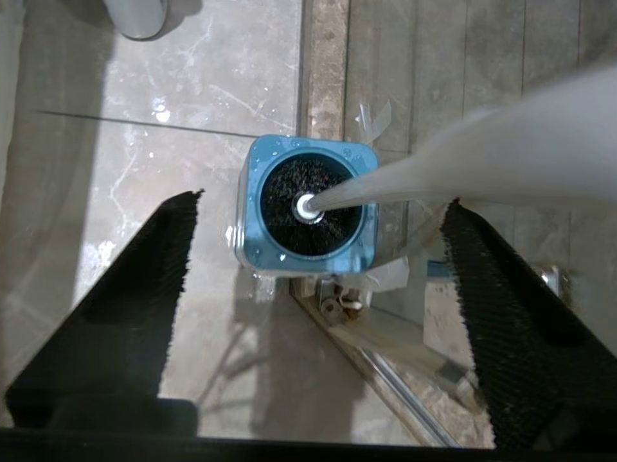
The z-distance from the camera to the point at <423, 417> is 46.1 centimetres.
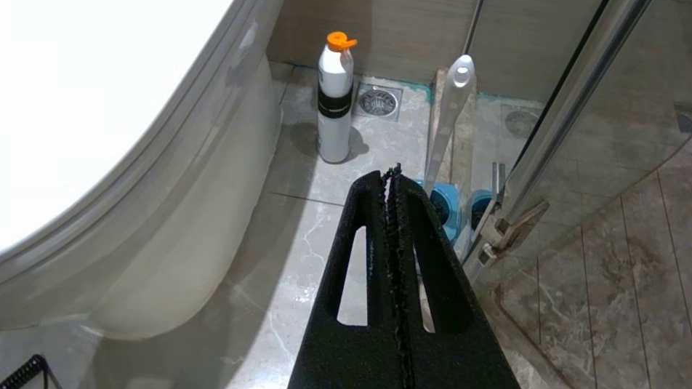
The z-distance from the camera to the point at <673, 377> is 69.3 centimetres.
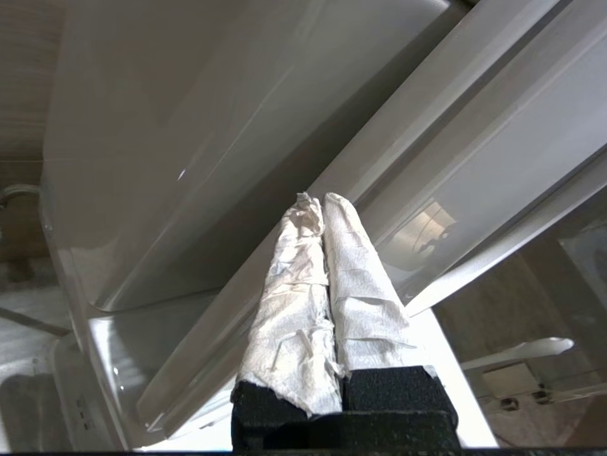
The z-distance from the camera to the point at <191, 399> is 21.6 centimetres.
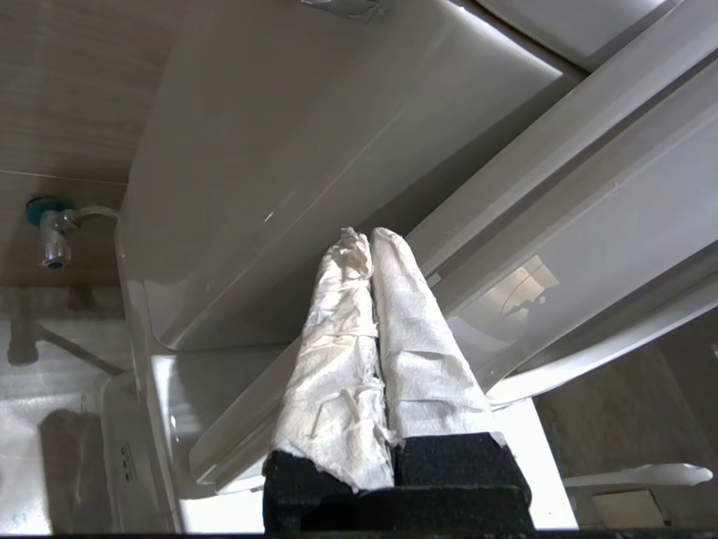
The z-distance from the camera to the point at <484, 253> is 16.5 centimetres.
